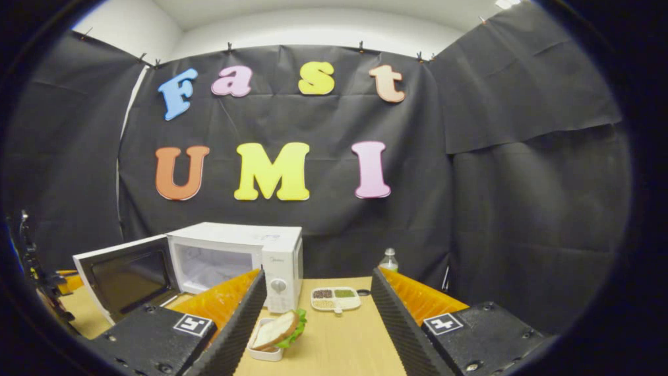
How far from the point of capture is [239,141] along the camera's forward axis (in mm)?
925

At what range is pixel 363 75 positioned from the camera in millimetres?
1025

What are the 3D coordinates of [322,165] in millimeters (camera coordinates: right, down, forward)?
(-53, -118, 966)

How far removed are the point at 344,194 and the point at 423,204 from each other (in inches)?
15.63

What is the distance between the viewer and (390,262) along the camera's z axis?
0.600 meters

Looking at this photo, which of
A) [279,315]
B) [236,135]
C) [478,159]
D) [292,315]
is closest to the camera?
[292,315]

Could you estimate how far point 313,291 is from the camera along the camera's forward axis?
0.678 m

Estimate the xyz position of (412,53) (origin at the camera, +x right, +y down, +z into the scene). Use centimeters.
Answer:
(57.9, -105.7, 112.6)

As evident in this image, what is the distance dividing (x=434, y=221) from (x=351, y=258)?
17.96 inches

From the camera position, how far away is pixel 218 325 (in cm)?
6.5

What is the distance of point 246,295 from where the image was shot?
0.100 metres

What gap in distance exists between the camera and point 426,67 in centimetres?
107.0

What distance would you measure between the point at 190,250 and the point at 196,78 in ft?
3.320

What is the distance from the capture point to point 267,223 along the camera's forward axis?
920 millimetres

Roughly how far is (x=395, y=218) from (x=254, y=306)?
0.935m

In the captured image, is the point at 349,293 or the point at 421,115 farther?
the point at 421,115

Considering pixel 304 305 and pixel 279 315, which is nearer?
pixel 279 315

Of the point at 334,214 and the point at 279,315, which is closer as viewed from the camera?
the point at 279,315

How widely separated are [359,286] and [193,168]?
0.962 m

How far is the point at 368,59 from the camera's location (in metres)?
1.044

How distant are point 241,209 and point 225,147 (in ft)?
1.149

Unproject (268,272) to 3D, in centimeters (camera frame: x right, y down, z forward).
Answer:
(-16.7, 25.1, 49.3)

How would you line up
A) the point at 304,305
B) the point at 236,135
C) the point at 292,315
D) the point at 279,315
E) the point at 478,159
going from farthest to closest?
the point at 236,135 → the point at 478,159 → the point at 304,305 → the point at 279,315 → the point at 292,315
